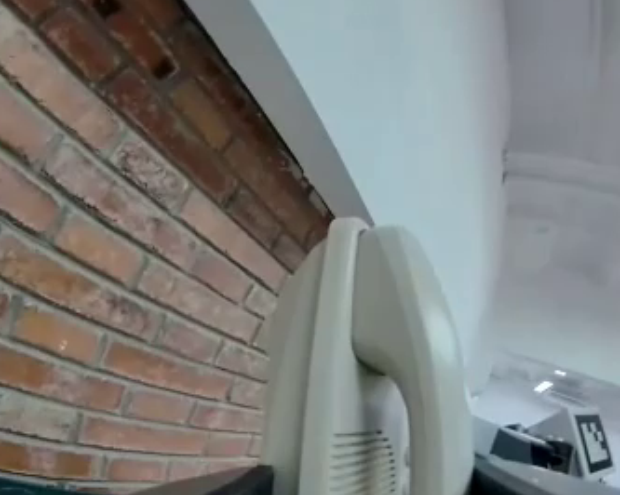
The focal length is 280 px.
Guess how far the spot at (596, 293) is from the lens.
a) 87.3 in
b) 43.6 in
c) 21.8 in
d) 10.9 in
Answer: a) 87.3 in
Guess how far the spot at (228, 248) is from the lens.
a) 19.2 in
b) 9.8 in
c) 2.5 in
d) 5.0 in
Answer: a) 19.2 in
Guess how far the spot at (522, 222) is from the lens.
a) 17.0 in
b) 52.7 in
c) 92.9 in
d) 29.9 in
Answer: c) 92.9 in
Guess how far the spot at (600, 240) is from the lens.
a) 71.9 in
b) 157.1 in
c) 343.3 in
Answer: a) 71.9 in
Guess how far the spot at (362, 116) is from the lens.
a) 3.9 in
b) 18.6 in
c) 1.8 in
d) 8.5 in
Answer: b) 18.6 in
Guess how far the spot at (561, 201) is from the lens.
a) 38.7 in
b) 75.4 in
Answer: b) 75.4 in
